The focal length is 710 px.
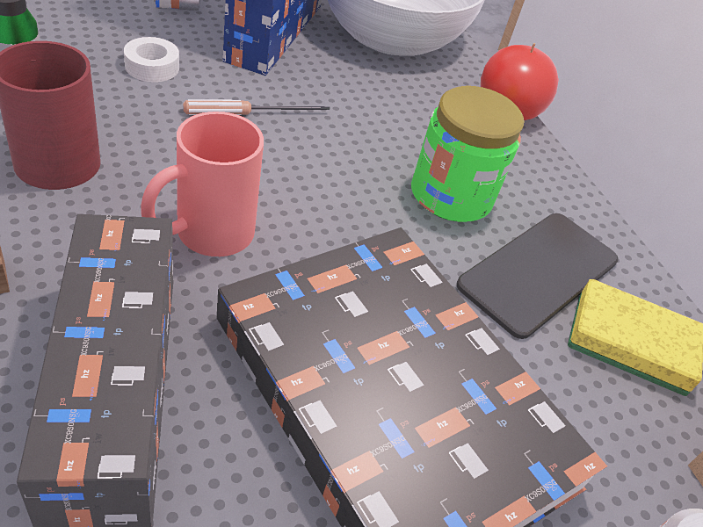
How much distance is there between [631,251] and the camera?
687mm

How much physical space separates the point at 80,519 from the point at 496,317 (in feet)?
1.136

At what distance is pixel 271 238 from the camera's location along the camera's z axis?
617mm

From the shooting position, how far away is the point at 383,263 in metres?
0.569

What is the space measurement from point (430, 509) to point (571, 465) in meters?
0.107

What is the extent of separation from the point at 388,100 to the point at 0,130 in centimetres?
39.4

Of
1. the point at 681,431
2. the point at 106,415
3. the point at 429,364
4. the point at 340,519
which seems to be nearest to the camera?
the point at 106,415

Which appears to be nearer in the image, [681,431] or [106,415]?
[106,415]

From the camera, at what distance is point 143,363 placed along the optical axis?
1.397 ft

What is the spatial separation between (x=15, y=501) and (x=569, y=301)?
0.449 m

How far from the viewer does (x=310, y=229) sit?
0.632 metres

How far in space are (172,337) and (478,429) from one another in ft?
0.759

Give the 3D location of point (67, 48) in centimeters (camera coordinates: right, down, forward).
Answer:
(-23.5, -17.8, 58.9)

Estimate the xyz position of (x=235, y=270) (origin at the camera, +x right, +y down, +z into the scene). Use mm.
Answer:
(-95, 6, 585)

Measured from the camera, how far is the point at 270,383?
1.599ft

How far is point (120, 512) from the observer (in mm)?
404

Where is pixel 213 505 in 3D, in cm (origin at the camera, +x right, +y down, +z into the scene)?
(-8.7, 15.3, 44.9)

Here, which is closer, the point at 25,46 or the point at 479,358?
the point at 479,358

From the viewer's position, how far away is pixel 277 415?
49.4 centimetres

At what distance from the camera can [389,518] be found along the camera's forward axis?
1.394 ft

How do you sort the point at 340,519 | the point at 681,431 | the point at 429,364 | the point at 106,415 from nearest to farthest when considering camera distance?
1. the point at 106,415
2. the point at 340,519
3. the point at 429,364
4. the point at 681,431

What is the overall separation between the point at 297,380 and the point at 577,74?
788 mm

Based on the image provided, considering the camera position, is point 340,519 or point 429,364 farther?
point 429,364
